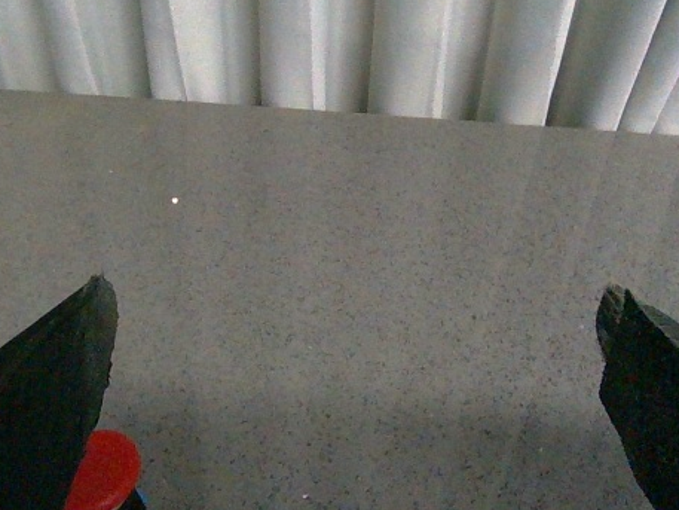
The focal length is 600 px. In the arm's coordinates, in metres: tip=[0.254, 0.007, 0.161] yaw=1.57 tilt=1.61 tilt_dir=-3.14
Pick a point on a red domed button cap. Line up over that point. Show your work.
Red domed button cap: at (100, 476)
Where the gripper would land: below the picture
Gap right in the picture ≈ -0.081 m
Gap up in the picture ≈ 0.068 m
Picture right, in the arm's axes = (cos(yaw), sin(yaw)) = (cos(1.57), sin(1.57)) = (0.001, 1.000)
Picture up, in the arm's axes = (-sin(yaw), cos(yaw)) = (-1.000, 0.001)
Move = gap right * picture right + gap up * picture up = -0.081 * (0.001, 1.000) + 0.068 * (-1.000, 0.001) = (-0.068, -0.081) m
Target = tip + move = (0.254, 0.007) + (-0.068, -0.081) = (0.186, -0.074) m
Distance to move = sqrt((-0.068)^2 + (-0.081)^2) = 0.106 m
Lined up already (within 0.02 m)? 0.106 >= 0.02, so no
